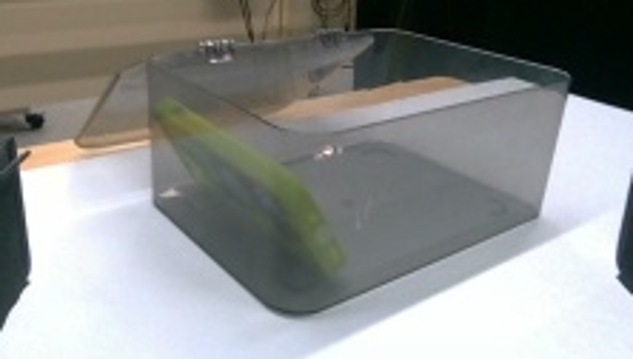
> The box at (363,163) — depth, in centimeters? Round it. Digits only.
30
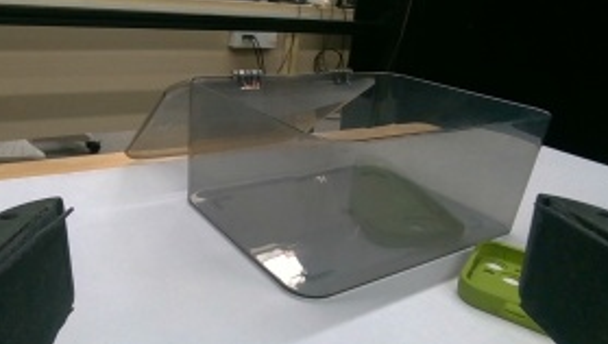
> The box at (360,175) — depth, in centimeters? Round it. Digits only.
26
